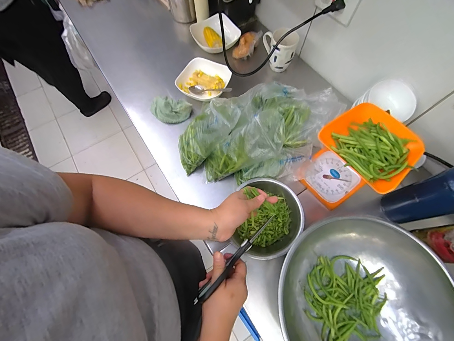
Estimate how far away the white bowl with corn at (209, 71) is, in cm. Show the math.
Endpoints: (218, 63), (190, 98)
True span ≈ 13.9 cm
Apparent span = sqrt((218 - 190)^2 + (98 - 63)^2) = 45 px
Focal length ≈ 210 px
Depth = focal length * true span / apparent span = 210 * 13.9 / 45 = 64.9 cm
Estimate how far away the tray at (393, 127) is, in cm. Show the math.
Endpoints: (335, 117), (404, 178)
True span ≈ 18.1 cm
Apparent span = sqrt((404 - 335)^2 + (178 - 117)^2) = 92 px
Depth = focal length * true span / apparent span = 210 * 18.1 / 92 = 41.3 cm
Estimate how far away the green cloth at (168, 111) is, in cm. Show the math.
Endpoints: (151, 105), (190, 115)
True span ≈ 12.4 cm
Apparent span = sqrt((190 - 151)^2 + (115 - 105)^2) = 40 px
Depth = focal length * true span / apparent span = 210 * 12.4 / 40 = 65.1 cm
